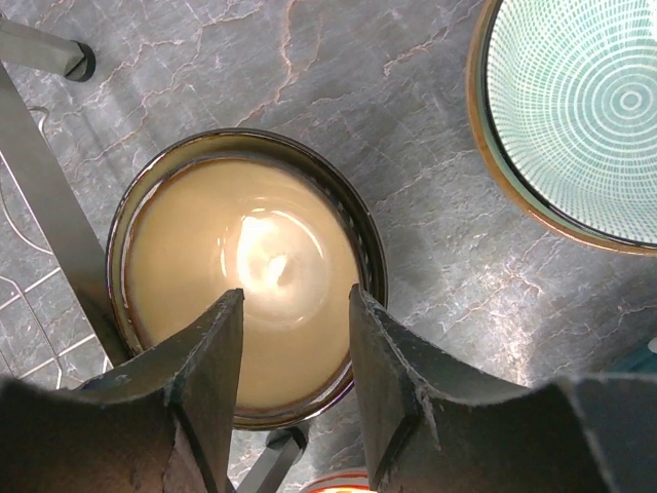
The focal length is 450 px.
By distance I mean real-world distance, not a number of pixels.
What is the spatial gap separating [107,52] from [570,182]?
0.256m

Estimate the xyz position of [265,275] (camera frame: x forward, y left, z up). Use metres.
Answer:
(0.201, 0.029, -0.013)

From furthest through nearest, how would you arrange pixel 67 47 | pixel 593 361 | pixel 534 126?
pixel 67 47 > pixel 593 361 > pixel 534 126

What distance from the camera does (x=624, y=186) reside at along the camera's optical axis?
16.9 centimetres

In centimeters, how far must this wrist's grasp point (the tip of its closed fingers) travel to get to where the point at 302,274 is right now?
4.7

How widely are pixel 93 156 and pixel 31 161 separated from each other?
0.225 ft

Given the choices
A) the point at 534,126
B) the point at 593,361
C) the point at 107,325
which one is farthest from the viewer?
the point at 593,361

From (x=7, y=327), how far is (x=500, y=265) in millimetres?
331

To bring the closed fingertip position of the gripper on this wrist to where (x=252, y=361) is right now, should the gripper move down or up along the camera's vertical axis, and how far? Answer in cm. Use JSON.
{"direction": "down", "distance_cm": 3.3}

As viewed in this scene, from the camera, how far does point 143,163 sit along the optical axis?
0.859 feet

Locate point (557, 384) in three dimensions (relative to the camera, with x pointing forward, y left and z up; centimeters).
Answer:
(3.5, -1.7, -1.1)

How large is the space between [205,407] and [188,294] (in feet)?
0.424

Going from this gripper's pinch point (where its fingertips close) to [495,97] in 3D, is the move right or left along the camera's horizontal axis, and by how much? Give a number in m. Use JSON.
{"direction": "right", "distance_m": 0.065}

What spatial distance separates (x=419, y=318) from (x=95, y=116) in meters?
0.227

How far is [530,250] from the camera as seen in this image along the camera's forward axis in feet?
0.719

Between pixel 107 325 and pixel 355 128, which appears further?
pixel 355 128

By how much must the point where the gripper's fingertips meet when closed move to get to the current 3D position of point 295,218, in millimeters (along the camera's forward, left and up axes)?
(44, 4, 29)

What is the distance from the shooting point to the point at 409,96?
0.222 metres

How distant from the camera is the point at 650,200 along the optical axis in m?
0.162

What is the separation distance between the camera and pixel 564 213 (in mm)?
145

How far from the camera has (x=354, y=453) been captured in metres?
0.255

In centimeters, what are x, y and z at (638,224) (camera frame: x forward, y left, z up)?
(14.8, -9.9, 0.7)

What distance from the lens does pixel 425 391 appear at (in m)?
0.066

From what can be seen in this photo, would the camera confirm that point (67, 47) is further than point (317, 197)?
Yes

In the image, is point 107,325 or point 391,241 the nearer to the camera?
point 107,325

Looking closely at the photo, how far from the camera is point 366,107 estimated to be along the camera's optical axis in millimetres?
228
